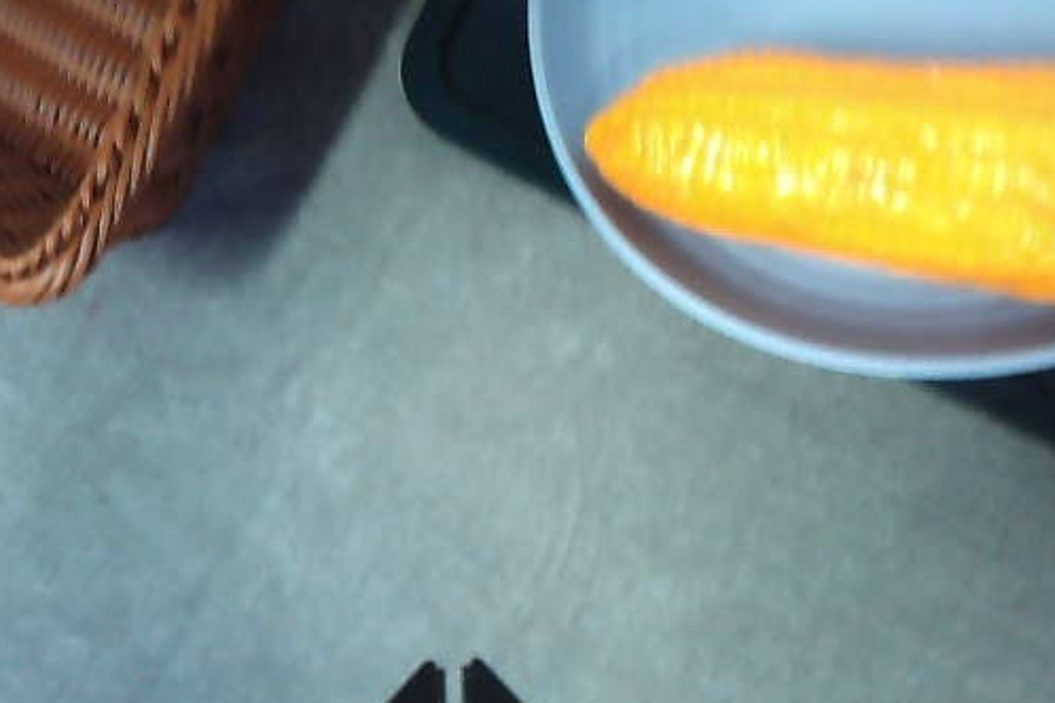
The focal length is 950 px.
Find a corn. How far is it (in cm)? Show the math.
Position in the image: (933, 170)
Endpoints: (845, 257), (854, 61)
Size in pixels = sqrt((854 - 845)^2 + (257 - 61)^2) = 196 px
Real size: about 4.3 cm
Depth = focal length * real size / size in pixels = 950 * 4.3 / 196 = 20.8 cm
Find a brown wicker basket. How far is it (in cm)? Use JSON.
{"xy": [20, 106], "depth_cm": 35.1}
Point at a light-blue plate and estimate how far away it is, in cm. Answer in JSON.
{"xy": [613, 15], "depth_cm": 26.3}
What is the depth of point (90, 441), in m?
0.342
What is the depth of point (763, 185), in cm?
21.9
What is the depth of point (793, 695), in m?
0.251
